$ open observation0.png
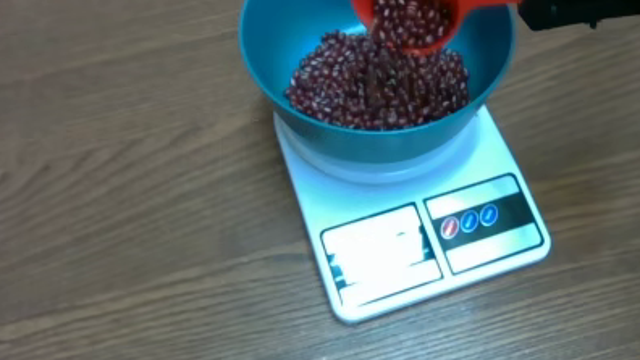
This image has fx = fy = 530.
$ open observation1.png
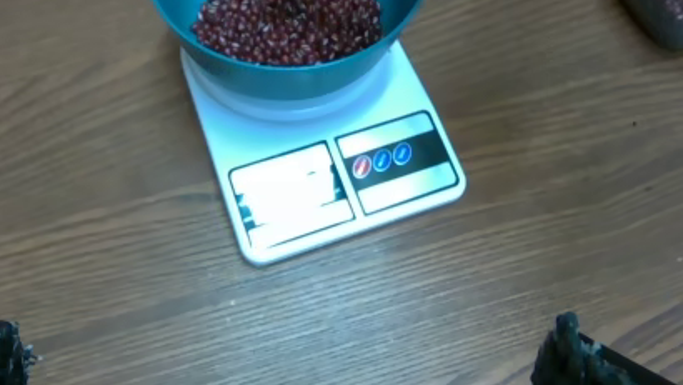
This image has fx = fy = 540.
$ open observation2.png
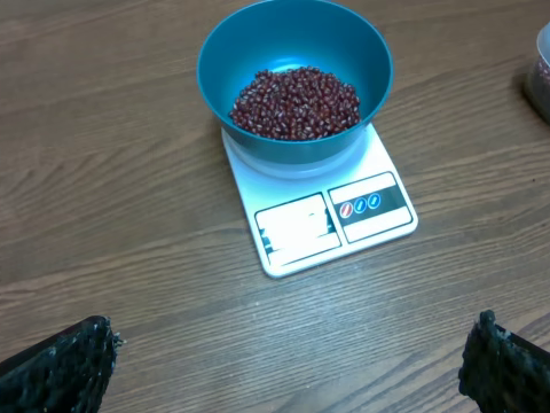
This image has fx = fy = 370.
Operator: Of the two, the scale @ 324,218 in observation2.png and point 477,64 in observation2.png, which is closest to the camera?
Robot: the scale @ 324,218 in observation2.png
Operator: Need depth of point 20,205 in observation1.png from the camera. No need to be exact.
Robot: 341 millimeters
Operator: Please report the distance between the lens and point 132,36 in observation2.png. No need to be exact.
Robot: 492 millimeters
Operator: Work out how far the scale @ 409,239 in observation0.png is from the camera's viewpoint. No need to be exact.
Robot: 341 millimeters
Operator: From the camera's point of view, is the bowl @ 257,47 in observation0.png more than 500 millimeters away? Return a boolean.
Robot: false
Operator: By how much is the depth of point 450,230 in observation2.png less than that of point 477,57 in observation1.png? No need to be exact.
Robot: 65 millimeters
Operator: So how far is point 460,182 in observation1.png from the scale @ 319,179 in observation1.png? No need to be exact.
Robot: 92 millimeters
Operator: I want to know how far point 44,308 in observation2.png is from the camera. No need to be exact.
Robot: 342 millimeters
